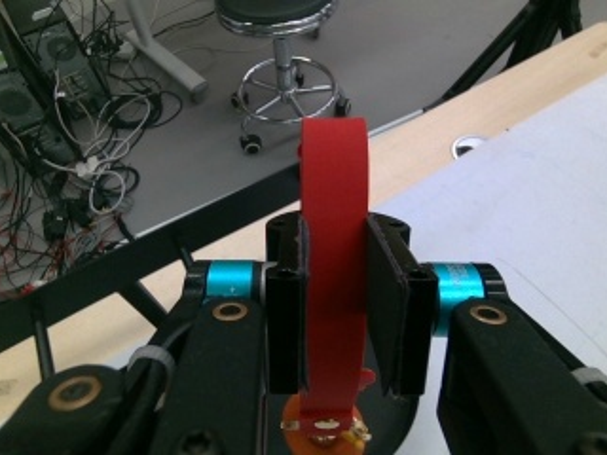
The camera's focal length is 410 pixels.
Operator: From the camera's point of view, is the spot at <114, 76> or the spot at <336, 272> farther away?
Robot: the spot at <114, 76>
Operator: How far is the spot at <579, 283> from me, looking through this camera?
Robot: 36.2 centimeters
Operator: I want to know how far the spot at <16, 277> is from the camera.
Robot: 111.8 centimeters
